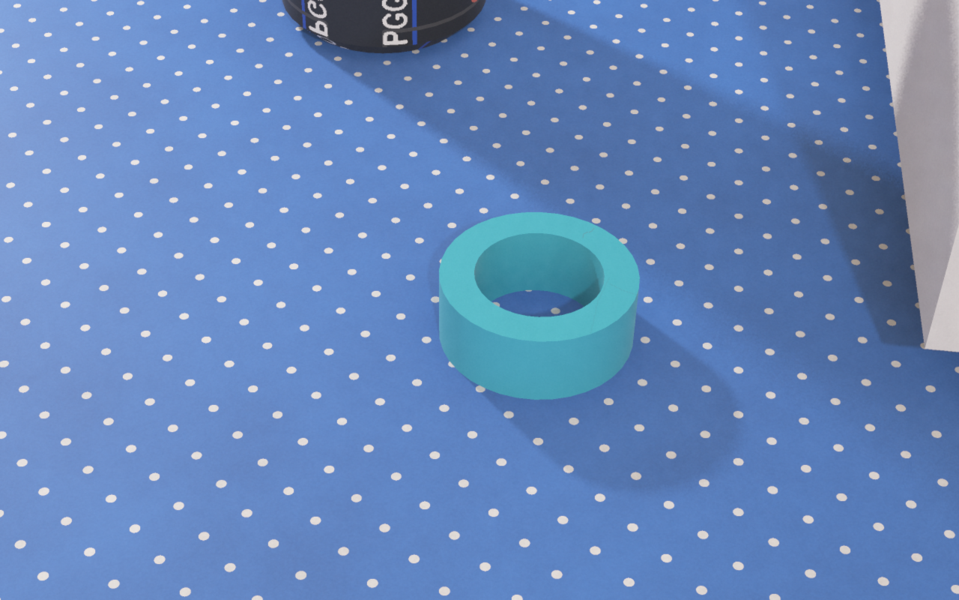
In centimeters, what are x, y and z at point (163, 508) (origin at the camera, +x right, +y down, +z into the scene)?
(-7.1, 4.7, 35.4)

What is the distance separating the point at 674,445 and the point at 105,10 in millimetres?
255

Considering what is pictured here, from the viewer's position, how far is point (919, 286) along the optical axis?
383mm

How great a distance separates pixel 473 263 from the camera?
39.1 cm

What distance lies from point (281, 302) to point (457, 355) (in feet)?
0.170

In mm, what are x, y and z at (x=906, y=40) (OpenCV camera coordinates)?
(117, -71, 435)

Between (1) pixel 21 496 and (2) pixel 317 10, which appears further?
(2) pixel 317 10

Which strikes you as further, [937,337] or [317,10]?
[317,10]

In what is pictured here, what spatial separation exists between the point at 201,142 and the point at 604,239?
0.132m

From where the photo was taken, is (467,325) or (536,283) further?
(536,283)

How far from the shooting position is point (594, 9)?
520mm

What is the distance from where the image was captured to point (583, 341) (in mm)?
373

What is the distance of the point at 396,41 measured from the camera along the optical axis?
19.24 inches

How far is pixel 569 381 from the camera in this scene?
0.380 metres

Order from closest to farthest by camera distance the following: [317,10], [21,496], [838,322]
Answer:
[21,496], [838,322], [317,10]

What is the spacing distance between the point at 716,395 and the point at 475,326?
62 mm

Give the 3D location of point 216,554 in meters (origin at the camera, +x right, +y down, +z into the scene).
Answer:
(-0.057, 0.055, 0.345)

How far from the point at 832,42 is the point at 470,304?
192 millimetres

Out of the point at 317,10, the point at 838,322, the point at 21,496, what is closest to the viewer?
the point at 21,496

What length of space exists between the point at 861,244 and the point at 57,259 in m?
0.216

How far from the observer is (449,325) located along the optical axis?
385mm

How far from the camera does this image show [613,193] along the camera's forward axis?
1.461 ft

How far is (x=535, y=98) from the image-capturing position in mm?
480
